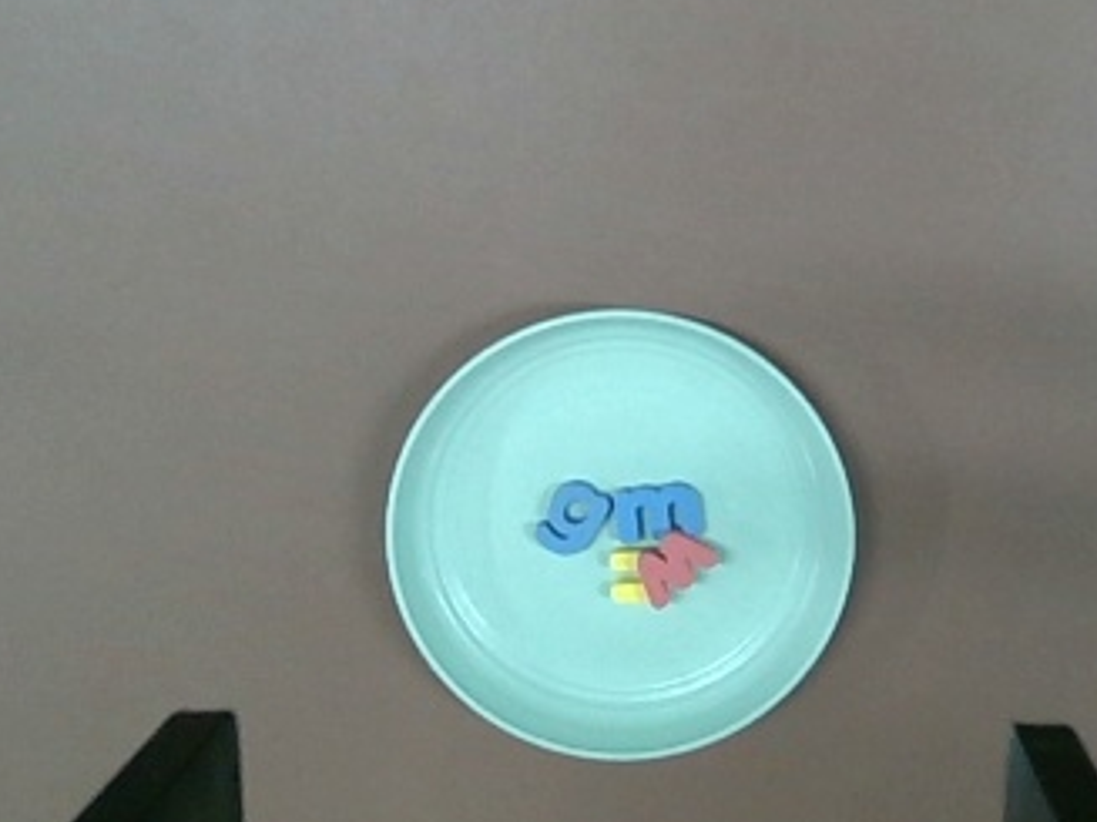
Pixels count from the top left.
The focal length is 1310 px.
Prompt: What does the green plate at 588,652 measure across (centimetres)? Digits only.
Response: 19.7

